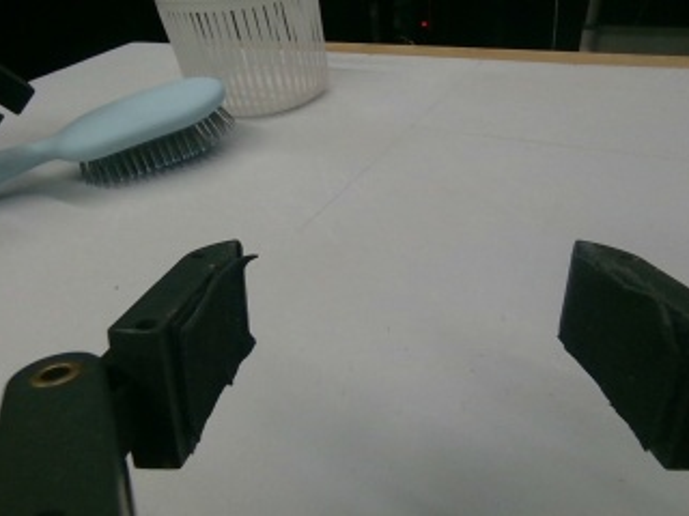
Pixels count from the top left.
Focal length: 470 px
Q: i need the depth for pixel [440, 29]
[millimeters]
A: 1797 mm
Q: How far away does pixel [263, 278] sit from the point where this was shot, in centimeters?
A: 22.0 cm
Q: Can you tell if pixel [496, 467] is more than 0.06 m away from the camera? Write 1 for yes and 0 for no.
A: 1
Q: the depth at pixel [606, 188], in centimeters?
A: 23.8 cm
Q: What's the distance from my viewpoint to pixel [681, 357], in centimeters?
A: 7.0 cm
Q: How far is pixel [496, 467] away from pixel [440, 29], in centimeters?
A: 194.4 cm
